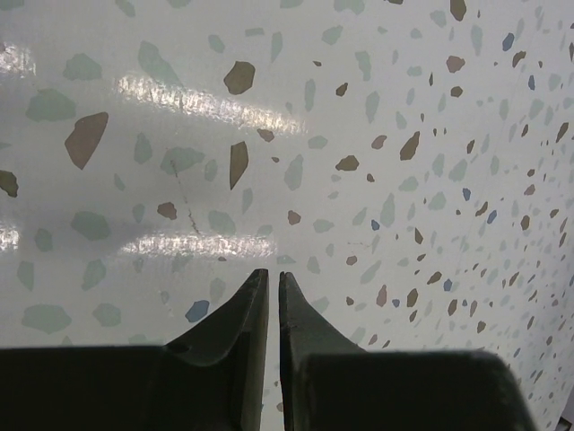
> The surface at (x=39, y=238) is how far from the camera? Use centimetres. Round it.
16
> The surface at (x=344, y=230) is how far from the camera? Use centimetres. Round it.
25
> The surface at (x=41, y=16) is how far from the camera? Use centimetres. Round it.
14
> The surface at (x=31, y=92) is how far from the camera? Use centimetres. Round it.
14
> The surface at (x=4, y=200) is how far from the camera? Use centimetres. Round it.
15
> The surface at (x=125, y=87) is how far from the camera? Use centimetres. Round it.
16
